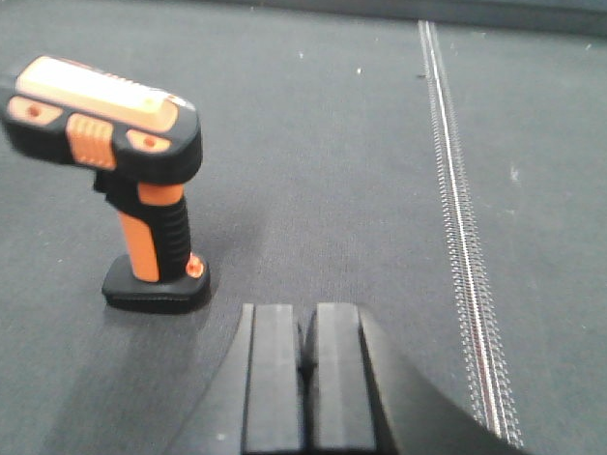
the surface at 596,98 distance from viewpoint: 0.644 meters
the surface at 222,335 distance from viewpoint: 0.358 meters
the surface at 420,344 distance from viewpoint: 0.359 meters
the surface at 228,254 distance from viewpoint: 0.418 meters
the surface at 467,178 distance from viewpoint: 0.508 meters
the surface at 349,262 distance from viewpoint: 0.416 meters
